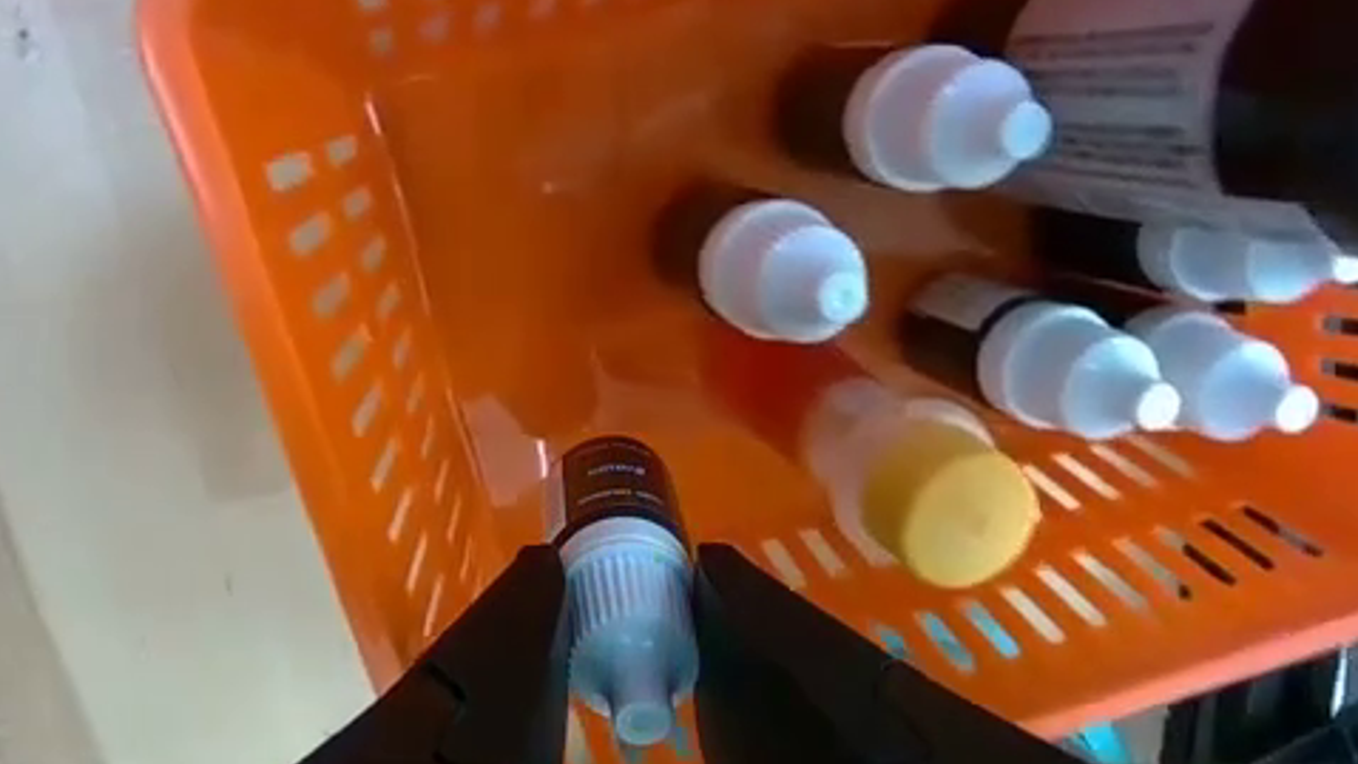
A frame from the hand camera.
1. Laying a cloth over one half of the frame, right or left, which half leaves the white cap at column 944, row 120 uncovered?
Left
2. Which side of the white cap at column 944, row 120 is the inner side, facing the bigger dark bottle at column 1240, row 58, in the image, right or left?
Right
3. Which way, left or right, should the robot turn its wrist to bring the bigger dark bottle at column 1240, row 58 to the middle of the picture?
Right
